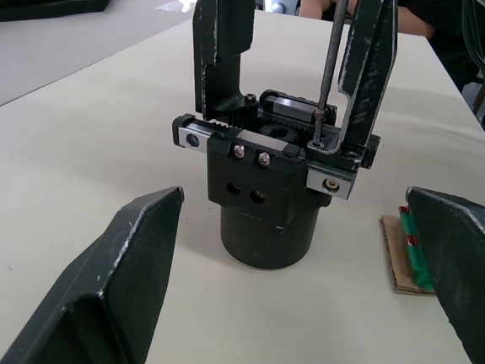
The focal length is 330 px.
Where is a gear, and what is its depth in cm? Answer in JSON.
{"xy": [282, 132], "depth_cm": 14.7}
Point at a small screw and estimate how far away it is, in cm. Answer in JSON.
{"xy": [263, 157], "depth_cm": 11.8}
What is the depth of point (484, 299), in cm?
6.6
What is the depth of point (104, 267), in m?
0.061
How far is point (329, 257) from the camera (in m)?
0.166
